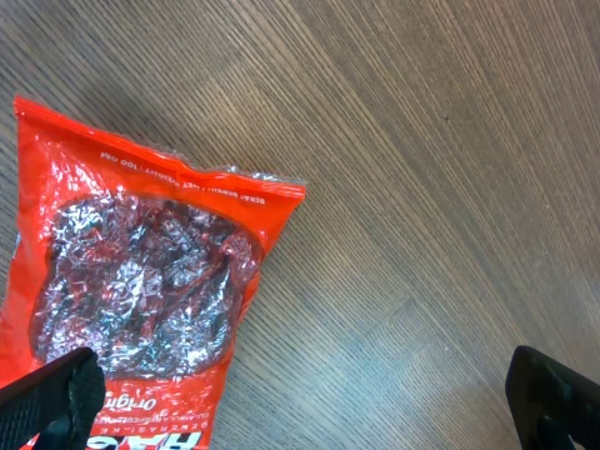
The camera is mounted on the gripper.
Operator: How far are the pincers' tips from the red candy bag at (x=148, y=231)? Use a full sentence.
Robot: Measured at the fingertips, my distance to the red candy bag is 0.089 metres.
